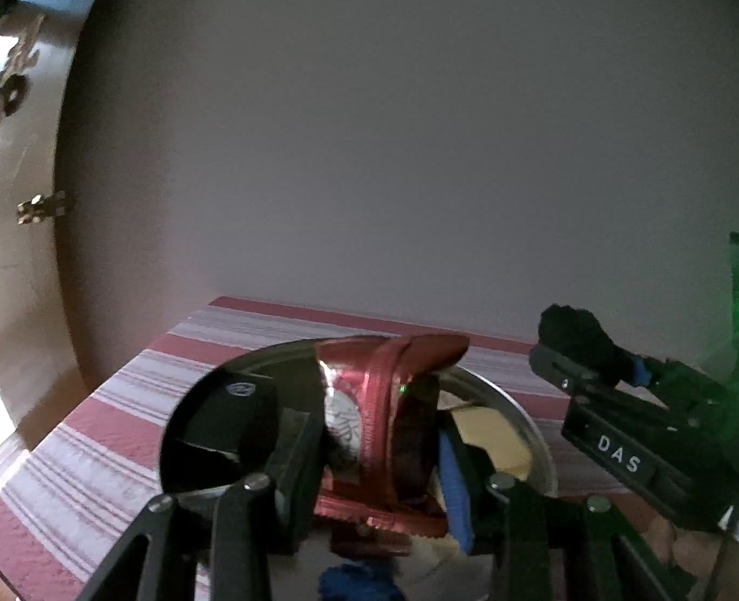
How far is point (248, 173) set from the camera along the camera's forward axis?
1.714ft

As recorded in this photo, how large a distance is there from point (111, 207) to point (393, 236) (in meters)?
0.631

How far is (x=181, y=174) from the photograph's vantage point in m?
0.531

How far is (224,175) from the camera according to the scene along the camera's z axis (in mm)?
527

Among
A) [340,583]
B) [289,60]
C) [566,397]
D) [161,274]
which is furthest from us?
[161,274]

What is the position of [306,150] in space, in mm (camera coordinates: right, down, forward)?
(-104, -247, 501)

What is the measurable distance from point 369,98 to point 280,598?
0.598 metres

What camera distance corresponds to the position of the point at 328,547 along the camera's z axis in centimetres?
17.2

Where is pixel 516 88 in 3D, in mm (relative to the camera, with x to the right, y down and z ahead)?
(229, -350, 418)

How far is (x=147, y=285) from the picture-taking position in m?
0.617

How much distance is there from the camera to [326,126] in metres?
0.484

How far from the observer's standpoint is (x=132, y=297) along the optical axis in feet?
2.073

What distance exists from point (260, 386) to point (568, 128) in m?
0.576

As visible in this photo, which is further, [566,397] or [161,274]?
[161,274]

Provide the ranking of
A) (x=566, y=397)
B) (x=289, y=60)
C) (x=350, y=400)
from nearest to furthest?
(x=350, y=400) < (x=566, y=397) < (x=289, y=60)

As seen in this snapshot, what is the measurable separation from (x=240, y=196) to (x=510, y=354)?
0.533 m

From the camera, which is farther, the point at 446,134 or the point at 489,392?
the point at 446,134

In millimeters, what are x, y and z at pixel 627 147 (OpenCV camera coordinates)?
(450, -290, 411)

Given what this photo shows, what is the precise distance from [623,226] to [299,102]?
59.8 centimetres

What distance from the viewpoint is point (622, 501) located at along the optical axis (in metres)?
0.208

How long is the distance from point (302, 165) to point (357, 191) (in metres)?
0.102

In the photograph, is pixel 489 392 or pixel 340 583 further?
pixel 489 392

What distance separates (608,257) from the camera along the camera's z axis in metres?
0.486
